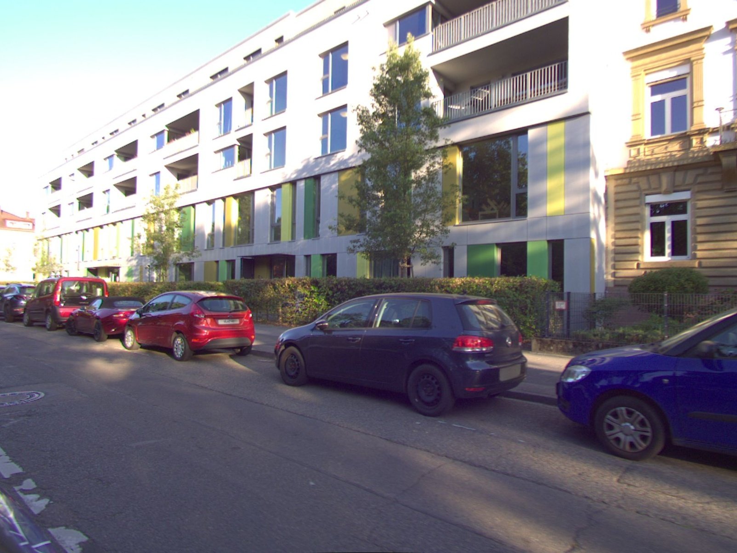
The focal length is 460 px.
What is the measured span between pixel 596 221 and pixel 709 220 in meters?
3.00

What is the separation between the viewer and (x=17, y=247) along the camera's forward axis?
67.4 metres

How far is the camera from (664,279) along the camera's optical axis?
11.7 m

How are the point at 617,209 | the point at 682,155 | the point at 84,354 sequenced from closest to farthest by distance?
the point at 84,354 → the point at 682,155 → the point at 617,209

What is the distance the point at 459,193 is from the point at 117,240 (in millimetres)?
33655

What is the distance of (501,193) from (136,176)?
96.1ft

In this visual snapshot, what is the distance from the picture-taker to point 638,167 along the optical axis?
14.5 metres

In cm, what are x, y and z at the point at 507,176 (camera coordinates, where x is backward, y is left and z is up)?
(-1978, -602, 418)

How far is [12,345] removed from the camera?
11.9m

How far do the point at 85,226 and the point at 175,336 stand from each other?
40757mm

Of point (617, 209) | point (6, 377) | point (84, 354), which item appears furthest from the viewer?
point (617, 209)

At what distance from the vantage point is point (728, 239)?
43.2ft

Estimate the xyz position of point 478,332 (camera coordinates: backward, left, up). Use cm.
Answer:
(-543, -130, -64)

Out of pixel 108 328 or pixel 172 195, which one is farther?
pixel 172 195

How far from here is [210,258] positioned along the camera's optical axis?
28.5 metres

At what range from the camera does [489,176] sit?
64.7 feet

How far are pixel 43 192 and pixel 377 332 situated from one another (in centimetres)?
6137

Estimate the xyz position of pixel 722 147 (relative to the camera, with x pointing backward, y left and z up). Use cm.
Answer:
(-1237, -952, 338)

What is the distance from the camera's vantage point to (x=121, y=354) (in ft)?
34.7

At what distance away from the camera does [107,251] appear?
3984cm

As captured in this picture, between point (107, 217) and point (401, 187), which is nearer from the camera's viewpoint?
point (401, 187)

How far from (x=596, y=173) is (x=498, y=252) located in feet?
12.7

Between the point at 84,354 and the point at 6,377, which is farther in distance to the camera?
the point at 84,354
